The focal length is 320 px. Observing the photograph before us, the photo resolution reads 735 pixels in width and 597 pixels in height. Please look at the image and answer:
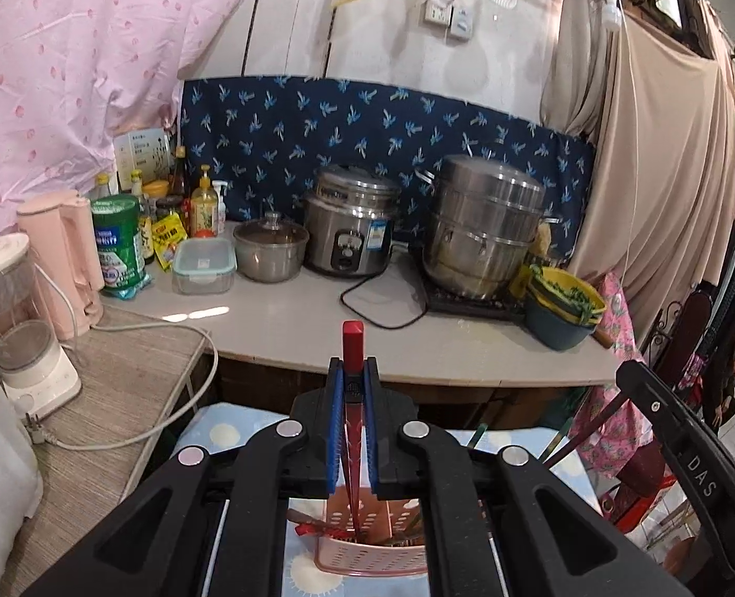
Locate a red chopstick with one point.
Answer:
[352,341]

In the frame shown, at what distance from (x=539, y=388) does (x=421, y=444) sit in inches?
34.93

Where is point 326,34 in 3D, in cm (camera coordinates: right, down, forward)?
(-12.3, -86.0, 78.4)

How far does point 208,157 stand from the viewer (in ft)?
2.953

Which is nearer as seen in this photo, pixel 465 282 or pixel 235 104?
pixel 465 282

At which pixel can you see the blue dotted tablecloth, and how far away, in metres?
(224, 432), 0.421 metres

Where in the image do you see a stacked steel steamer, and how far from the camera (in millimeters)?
(483,226), 662 millimeters

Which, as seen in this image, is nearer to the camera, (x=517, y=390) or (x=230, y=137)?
(x=517, y=390)

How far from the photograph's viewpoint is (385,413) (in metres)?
0.090

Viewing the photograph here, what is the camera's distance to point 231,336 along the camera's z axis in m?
0.556

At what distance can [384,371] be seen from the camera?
56.6 centimetres

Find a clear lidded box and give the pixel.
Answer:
(205, 265)

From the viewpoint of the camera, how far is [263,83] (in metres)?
0.774

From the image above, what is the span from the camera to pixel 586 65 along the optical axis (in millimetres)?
693

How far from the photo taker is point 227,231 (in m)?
0.935

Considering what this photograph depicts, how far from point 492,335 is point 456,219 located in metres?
0.288

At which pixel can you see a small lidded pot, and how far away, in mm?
(271, 252), 703 mm

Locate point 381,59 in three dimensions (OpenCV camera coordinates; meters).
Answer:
(0.054, -0.780, 0.842)

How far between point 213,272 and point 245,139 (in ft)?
1.720

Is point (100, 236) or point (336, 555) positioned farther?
point (100, 236)

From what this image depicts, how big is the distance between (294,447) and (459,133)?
1018mm

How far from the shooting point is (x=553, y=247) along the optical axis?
0.964 meters

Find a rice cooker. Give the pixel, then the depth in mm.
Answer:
(352, 229), 742 mm
